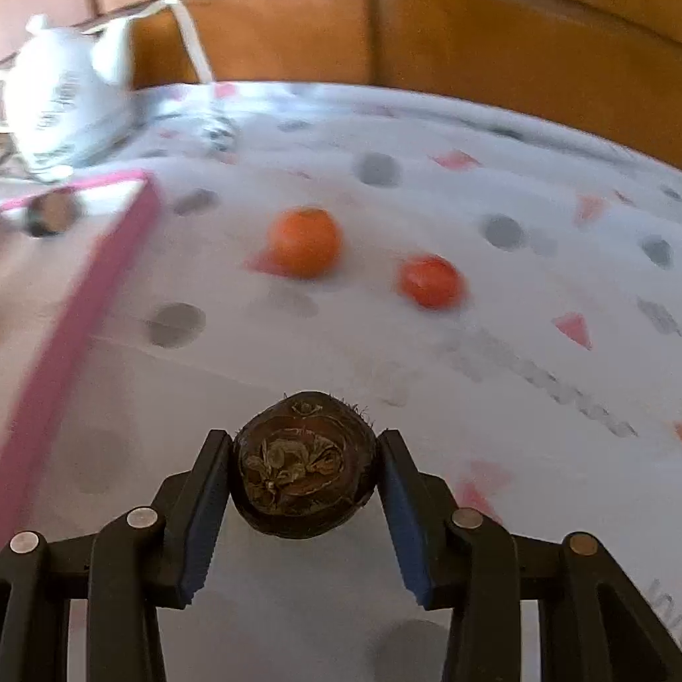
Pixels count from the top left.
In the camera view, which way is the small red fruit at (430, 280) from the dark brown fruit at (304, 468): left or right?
Right.

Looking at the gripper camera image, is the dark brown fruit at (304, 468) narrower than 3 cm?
No.

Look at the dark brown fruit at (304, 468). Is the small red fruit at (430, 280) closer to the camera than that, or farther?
Farther.

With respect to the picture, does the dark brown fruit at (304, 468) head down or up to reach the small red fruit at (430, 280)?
Up.

